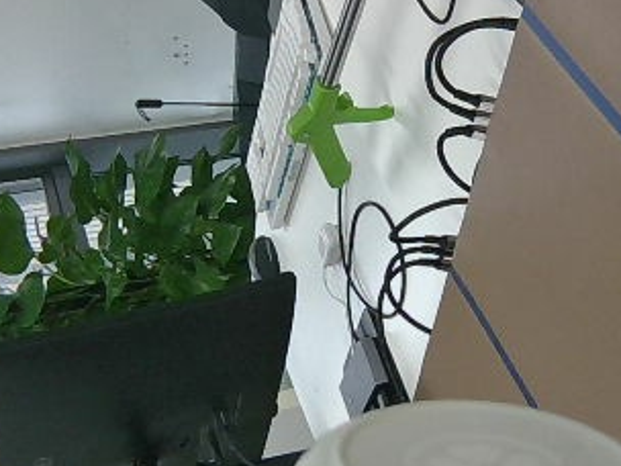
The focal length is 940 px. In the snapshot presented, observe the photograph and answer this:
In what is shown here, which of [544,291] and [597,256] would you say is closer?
[597,256]

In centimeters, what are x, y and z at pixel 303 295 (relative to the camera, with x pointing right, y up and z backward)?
(-1.0, -9.3, -142.4)

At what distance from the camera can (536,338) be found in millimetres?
653

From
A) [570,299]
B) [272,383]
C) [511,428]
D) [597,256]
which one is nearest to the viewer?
[511,428]

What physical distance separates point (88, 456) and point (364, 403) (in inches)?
12.62

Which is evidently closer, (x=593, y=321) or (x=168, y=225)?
(x=593, y=321)

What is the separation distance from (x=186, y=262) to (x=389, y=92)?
1987 millimetres

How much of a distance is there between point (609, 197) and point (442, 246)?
1.037ft

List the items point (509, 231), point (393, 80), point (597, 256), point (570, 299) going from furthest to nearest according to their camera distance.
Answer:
point (393, 80) → point (509, 231) → point (570, 299) → point (597, 256)

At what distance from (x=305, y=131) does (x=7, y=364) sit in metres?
0.36

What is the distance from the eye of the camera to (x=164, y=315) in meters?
0.92

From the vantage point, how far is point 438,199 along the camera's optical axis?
93.4 centimetres

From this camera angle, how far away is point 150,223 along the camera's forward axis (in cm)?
292.6

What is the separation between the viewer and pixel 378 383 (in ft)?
3.61

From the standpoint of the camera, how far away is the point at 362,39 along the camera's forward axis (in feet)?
3.44

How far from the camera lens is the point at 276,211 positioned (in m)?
1.43

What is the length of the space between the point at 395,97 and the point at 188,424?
43.2 cm

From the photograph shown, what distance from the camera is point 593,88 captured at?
536 mm

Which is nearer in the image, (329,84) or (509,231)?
(509,231)

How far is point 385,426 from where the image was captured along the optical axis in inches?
5.72

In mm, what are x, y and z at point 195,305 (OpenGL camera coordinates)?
(-111, -70, -932)

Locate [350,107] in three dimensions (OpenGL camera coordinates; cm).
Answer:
(4.1, 12.8, -96.3)

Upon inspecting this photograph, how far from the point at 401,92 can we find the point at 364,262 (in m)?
0.26
